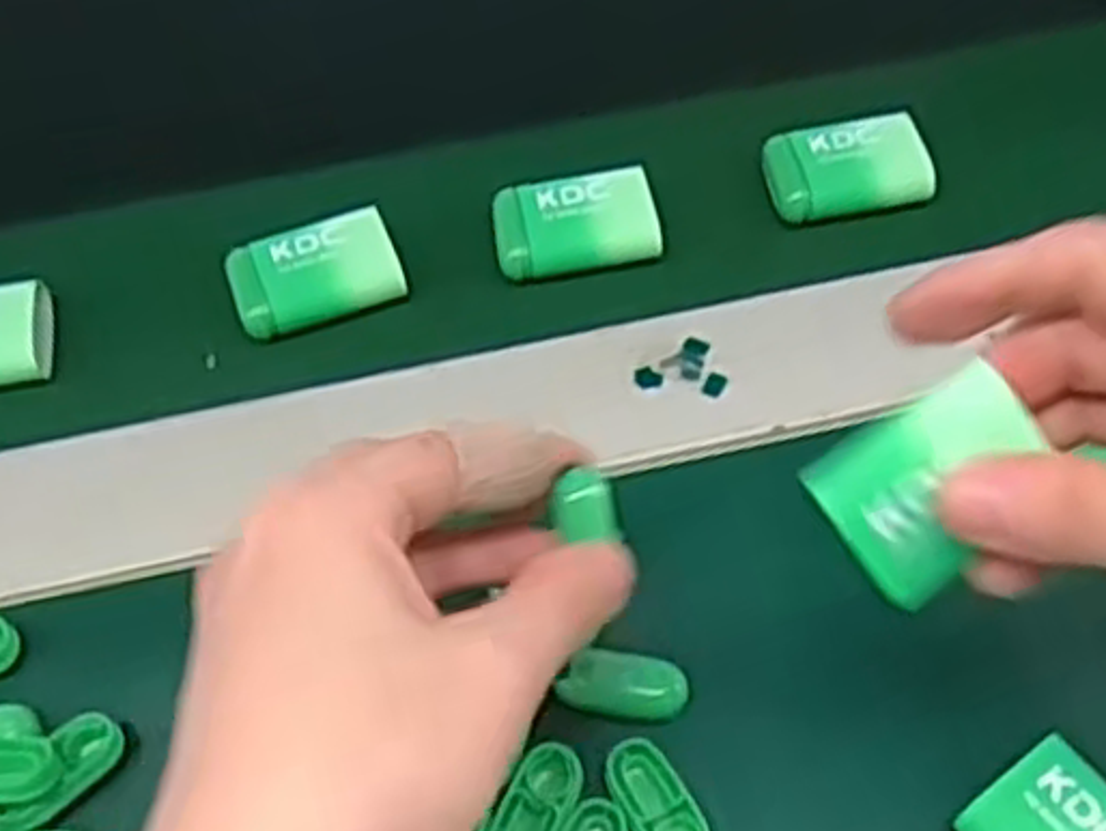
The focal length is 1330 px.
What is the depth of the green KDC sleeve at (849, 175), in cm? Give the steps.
Edge pixels: (765, 186), (931, 154)
True size ≈ 5.5 cm
Size in the image = √((931 - 765)² + (186 - 154)²) = 169 px
Depth = focal length × true size / size in the image = 1330 × 5.5 / 169 = 43.3 cm
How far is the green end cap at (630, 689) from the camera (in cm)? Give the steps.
Edge pixels: (558, 677), (689, 698)
True size ≈ 3.3 cm
Size in the image = √((689 - 558)² + (698 - 677)²) = 133 px
Depth = focal length × true size / size in the image = 1330 × 3.3 / 133 = 33.0 cm
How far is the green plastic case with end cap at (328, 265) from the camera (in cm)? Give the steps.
Edge pixels: (231, 299), (396, 249)
True size ≈ 5.4 cm
Size in the image = √((396 - 231)² + (299 - 249)²) = 172 px
Depth = focal length × true size / size in the image = 1330 × 5.4 / 172 = 41.8 cm
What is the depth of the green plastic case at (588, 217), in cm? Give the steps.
Edge pixels: (494, 240), (658, 212)
True size ≈ 5.3 cm
Size in the image = √((658 - 494)² + (240 - 212)²) = 166 px
Depth = focal length × true size / size in the image = 1330 × 5.3 / 166 = 42.5 cm
